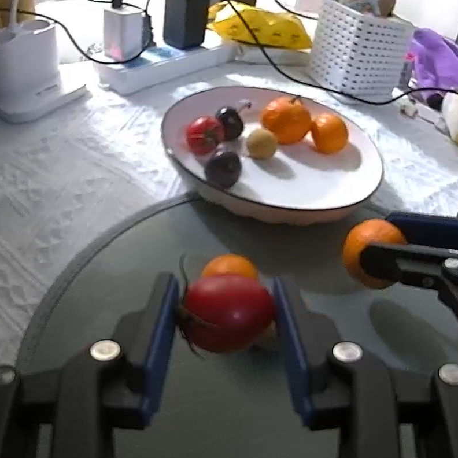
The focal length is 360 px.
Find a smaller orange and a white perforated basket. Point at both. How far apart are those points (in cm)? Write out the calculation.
Smaller orange: at (329, 130), depth ≈ 28.8 cm
White perforated basket: at (358, 51), depth ≈ 35.6 cm
Gap across the image ≈ 12.4 cm
Depth gap = 35.6 − 28.8 = 6.8 cm
Distance = √(gap across the image² + depth gap²) = √(12.4² + 6.8²) = 14.1 cm
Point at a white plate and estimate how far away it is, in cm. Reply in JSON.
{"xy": [300, 187], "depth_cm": 26.2}
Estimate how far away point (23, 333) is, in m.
0.156
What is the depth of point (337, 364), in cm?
7.4
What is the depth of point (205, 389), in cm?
15.3
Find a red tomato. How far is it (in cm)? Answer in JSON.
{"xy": [233, 305], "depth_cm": 10.5}
